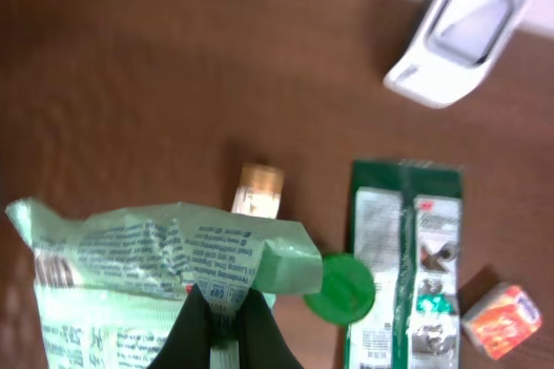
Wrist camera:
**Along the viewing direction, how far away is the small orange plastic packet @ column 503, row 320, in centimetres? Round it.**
~38 centimetres

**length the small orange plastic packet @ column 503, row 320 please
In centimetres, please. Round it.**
~8 centimetres

